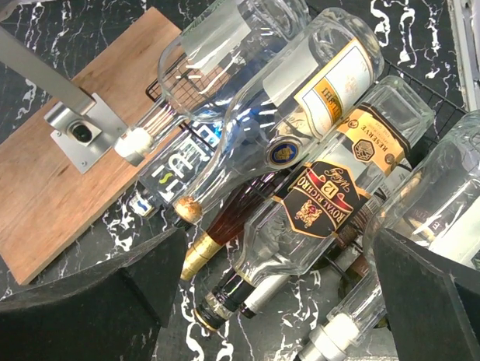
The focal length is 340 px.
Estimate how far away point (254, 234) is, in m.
0.28
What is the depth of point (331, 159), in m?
0.29
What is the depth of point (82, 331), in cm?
7.3
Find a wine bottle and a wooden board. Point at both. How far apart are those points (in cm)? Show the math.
Wine bottle: pixel (293, 227), depth ≈ 28.1 cm
Wooden board: pixel (36, 202), depth ≈ 51.4 cm
Difference across the image ≈ 38.8 cm
Depth difference = 51.4 - 28.1 = 23.3 cm
Total distance = √(difference across the image² + depth difference²) = √(38.8² + 23.3²) = 45.3 cm
